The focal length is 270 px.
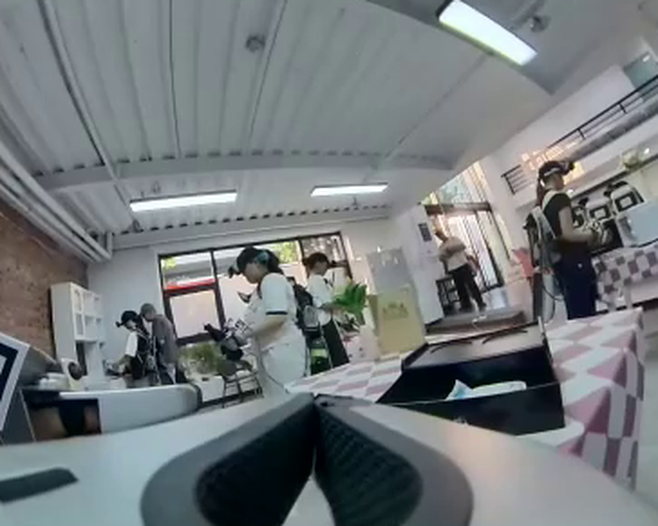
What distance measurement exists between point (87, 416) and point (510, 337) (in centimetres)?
57.8

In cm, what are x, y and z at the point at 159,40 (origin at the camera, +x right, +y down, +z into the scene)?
(-111.8, -150.1, 131.6)

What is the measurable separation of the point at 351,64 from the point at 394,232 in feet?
11.480

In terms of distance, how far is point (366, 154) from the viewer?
3.598m

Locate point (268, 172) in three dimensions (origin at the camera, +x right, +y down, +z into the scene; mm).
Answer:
(-718, -1083, 3104)

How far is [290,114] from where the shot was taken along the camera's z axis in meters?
2.487

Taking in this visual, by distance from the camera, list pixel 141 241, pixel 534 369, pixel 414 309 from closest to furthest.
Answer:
1. pixel 534 369
2. pixel 414 309
3. pixel 141 241

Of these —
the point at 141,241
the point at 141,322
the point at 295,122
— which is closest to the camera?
the point at 295,122

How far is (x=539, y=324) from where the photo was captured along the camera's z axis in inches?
16.64

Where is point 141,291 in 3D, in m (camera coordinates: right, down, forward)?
(-3.002, 0.483, 3.821)

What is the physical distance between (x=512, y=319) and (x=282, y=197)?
154.36 inches

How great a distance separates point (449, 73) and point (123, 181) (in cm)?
353.8

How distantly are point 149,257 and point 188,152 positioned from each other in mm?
2352

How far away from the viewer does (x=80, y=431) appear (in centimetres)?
13.1

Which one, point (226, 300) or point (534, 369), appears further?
point (226, 300)

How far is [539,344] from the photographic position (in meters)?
0.340

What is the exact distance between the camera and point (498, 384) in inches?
14.75

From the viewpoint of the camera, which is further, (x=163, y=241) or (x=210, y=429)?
(x=163, y=241)

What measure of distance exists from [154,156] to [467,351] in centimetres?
310.3

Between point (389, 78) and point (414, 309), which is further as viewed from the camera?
point (389, 78)

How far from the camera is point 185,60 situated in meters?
1.549

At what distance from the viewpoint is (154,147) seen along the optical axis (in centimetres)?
228.5

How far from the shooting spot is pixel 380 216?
203.57 inches
